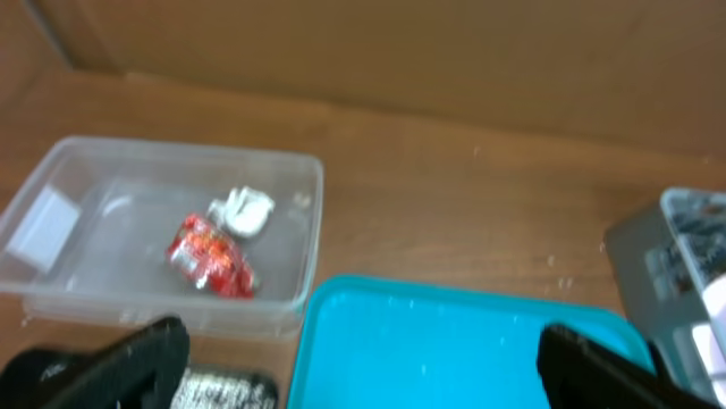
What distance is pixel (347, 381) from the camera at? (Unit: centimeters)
It's roughly 40.6 cm from the lens.
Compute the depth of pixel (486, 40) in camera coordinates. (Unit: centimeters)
Estimated at 52.5 cm.
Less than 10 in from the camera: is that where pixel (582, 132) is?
No
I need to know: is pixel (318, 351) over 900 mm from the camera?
No
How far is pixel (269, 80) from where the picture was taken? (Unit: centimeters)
About 63.2 cm.
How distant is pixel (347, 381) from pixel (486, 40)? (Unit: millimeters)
Around 486 mm, point to point.
